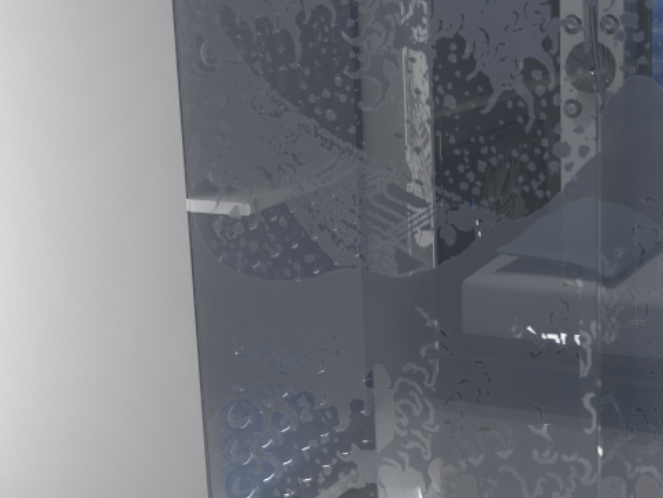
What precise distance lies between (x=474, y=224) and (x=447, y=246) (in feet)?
0.28

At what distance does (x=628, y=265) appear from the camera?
96.7 inches

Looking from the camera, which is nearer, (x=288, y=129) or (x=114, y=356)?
(x=288, y=129)

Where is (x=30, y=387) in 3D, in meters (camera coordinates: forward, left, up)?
(3.39, 0.81, -0.37)

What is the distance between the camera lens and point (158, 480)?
3.25 metres

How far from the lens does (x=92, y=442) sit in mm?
3329

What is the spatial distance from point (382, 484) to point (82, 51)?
128 cm

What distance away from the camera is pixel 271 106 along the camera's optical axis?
2.79m

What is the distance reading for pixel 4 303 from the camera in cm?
336

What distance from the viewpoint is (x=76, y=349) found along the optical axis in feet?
10.8

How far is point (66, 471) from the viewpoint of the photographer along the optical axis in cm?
340

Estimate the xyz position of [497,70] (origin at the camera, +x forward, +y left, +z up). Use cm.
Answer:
(251, -35, 37)

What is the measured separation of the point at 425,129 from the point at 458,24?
0.24 metres

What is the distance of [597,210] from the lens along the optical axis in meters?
2.46

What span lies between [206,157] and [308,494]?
86 centimetres

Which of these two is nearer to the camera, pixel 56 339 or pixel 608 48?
pixel 608 48

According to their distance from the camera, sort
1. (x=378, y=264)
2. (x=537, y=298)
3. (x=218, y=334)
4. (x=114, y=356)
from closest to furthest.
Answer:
(x=537, y=298), (x=378, y=264), (x=218, y=334), (x=114, y=356)

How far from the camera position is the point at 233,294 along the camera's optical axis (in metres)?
2.97

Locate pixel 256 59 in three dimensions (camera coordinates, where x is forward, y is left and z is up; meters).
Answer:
(2.78, 0.17, 0.43)

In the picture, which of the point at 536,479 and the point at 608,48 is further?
the point at 536,479

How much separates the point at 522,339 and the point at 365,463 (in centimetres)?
53

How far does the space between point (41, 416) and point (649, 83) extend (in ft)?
6.31

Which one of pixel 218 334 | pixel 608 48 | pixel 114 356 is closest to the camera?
pixel 608 48
